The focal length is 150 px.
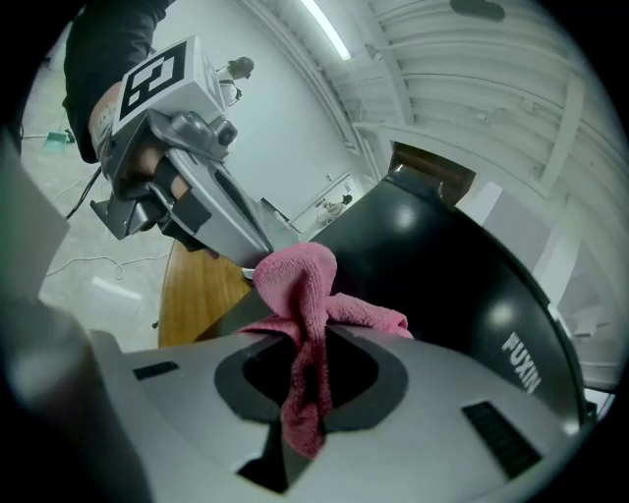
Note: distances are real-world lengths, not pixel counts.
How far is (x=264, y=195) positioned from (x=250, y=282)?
2996 millimetres

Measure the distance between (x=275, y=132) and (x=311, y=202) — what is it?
6.116 ft

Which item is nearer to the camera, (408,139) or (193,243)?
(193,243)

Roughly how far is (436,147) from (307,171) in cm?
253.4

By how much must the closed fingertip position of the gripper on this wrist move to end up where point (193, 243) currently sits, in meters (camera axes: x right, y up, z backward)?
(-0.123, 0.059, -0.030)

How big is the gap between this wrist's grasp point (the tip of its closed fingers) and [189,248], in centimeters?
14.5

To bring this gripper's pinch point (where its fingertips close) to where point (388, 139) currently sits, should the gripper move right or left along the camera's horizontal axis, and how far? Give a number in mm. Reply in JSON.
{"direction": "right", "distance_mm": 1178}

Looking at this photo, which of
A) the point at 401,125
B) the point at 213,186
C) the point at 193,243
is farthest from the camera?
the point at 401,125

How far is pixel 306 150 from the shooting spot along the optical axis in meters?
2.80

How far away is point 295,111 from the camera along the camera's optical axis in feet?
7.11

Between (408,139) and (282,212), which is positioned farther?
(282,212)

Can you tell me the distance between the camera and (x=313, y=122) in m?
2.42

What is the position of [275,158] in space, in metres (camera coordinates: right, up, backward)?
(-0.743, 1.807, -2.680)

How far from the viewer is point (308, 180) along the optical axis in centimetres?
330.6

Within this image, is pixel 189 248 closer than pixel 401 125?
Yes

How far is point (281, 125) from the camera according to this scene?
89.33 inches

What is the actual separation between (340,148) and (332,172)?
23.08 inches

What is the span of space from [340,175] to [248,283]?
3687 mm

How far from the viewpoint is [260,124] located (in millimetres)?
2123

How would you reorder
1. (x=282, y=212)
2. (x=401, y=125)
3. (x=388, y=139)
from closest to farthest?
(x=401, y=125) < (x=388, y=139) < (x=282, y=212)

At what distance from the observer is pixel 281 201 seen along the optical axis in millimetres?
3431

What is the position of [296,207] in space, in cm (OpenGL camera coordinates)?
(-41.9, 104.2, -370.5)

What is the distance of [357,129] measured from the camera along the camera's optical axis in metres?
2.25

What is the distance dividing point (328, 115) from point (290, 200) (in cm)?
207.4

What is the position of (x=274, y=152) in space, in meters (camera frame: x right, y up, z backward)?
(-0.748, 1.889, -2.592)

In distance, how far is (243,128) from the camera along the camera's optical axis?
2056mm
